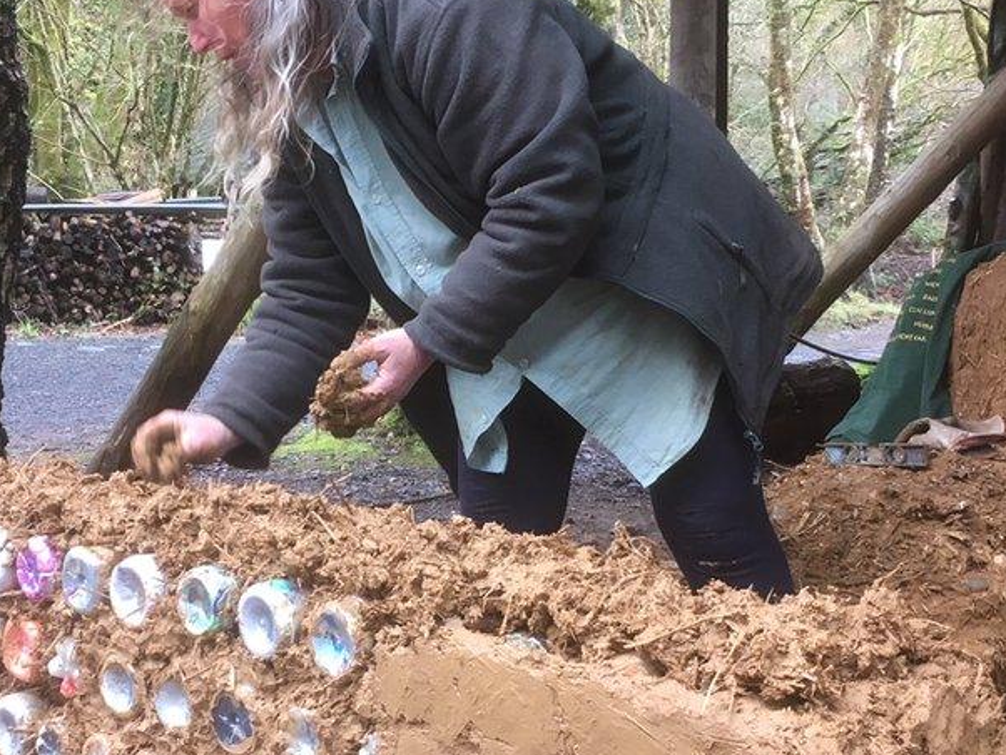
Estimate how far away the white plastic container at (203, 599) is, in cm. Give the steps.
Edge pixels: (207, 564), (207, 634)
Physical span ≈ 9.3 cm
Span in pixels = 634 - 564 = 70 px
Focal length ≈ 1210 px
Distance from the camera = focal length · physical span / span in pixels = 1210 · 9.3 / 70 = 160.8 cm
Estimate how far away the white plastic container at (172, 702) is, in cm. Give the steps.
Edge pixels: (172, 676), (172, 729)
Physical span ≈ 7.3 cm
Span in pixels = 729 - 676 = 53 px
Distance from the camera = focal length · physical span / span in pixels = 1210 · 7.3 / 53 = 166.7 cm
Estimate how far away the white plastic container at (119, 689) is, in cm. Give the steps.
Edge pixels: (118, 661), (118, 716)
Physical span ≈ 7.8 cm
Span in pixels = 716 - 661 = 55 px
Distance from the camera = focal length · physical span / span in pixels = 1210 · 7.8 / 55 = 171.6 cm
